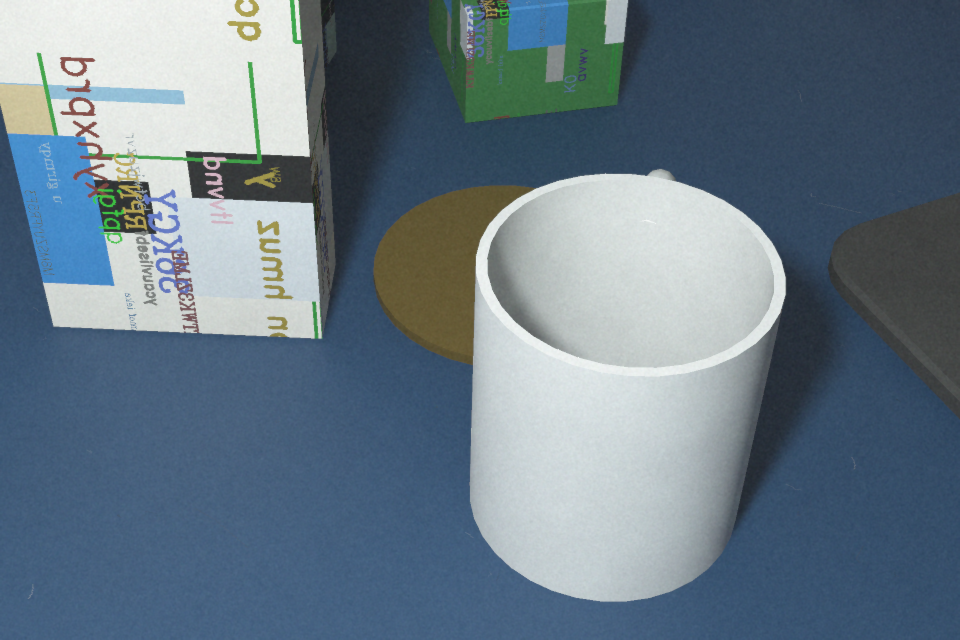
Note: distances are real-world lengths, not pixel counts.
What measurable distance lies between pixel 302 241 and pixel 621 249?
0.10 m

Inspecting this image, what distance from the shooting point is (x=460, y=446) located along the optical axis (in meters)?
0.46

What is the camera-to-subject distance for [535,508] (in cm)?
40.3

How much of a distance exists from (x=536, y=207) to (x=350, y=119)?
0.20 metres

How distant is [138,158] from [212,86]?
0.123ft

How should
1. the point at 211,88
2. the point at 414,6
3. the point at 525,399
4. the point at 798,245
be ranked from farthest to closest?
the point at 414,6
the point at 798,245
the point at 211,88
the point at 525,399

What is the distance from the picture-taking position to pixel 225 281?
0.48 metres

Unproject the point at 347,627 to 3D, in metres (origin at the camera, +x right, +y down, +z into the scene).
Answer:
(-0.037, 0.087, 0.412)

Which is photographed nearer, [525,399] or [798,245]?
[525,399]

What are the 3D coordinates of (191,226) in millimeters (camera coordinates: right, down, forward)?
(-92, -30, 465)

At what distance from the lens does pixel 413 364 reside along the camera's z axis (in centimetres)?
49.0

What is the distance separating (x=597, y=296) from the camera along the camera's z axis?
44.6 cm

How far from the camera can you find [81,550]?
429 mm

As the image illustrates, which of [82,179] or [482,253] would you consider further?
[82,179]

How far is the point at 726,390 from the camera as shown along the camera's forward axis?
372mm

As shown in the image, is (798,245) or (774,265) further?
(798,245)

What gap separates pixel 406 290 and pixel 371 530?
10.4 centimetres

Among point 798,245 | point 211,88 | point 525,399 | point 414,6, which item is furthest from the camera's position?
point 414,6

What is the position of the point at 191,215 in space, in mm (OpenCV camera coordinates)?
(-91, -33, 462)

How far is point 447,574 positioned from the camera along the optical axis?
42.6 cm

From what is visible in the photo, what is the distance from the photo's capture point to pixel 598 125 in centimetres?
59.3

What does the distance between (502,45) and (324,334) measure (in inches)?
5.76

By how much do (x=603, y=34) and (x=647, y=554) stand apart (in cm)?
24.7
